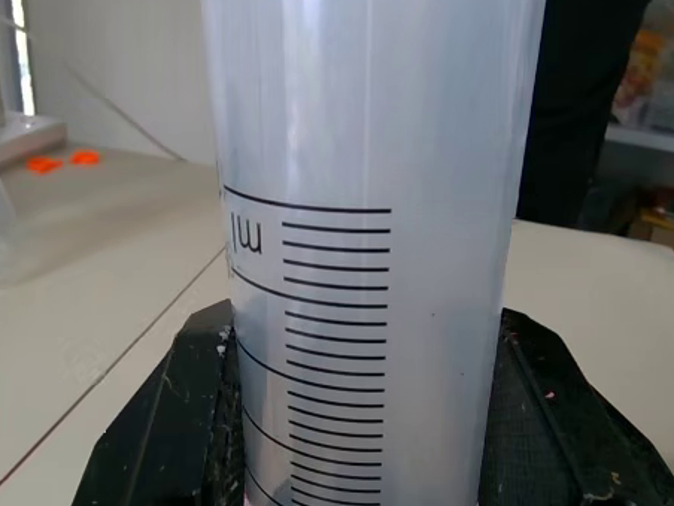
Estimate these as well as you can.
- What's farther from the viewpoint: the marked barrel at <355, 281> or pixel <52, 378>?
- Pixel <52, 378>.
